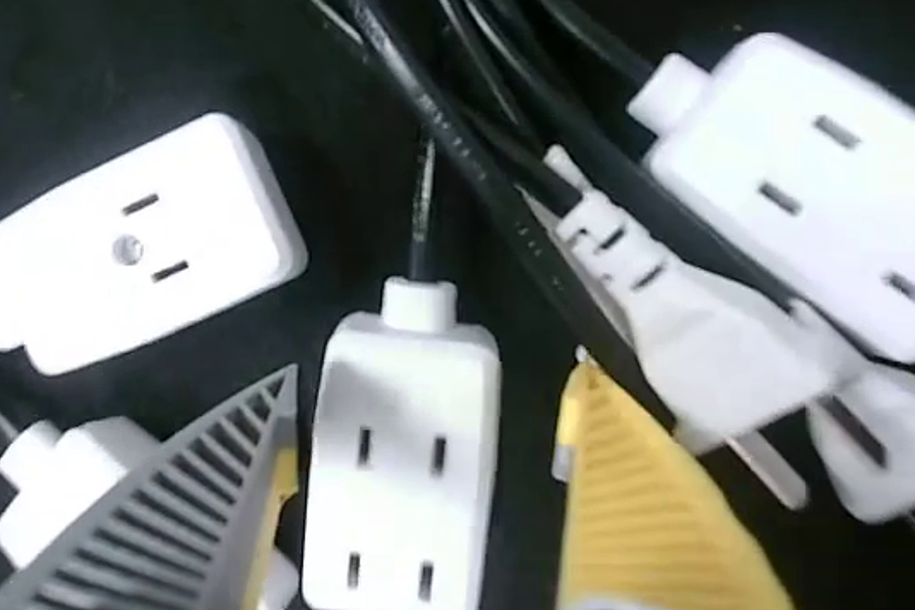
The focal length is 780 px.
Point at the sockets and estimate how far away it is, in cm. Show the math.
Location: (394, 485)
Edges: (310, 447), (493, 460)
Span in the image = sqrt((493 - 310)**2 + (460 - 447)**2) = 183 px
True span ~ 3.0 cm
Distance = focal length * true span / span in the image = 780 * 3.0 / 183 = 12.8 cm
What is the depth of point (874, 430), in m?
0.117
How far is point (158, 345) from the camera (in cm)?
15.0
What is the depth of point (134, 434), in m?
0.144
